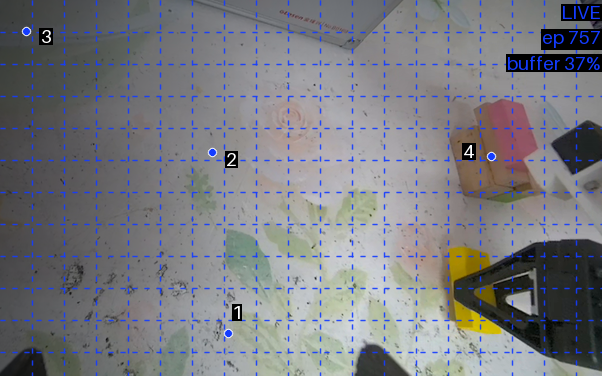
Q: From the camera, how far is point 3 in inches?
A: Approx. 9.6 in.
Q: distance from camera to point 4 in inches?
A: Approx. 16.3 in.
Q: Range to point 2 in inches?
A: Approx. 11.7 in.
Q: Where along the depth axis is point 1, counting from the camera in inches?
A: Approx. 10.4 in.
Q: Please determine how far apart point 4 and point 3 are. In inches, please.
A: Approx. 16.5 in.
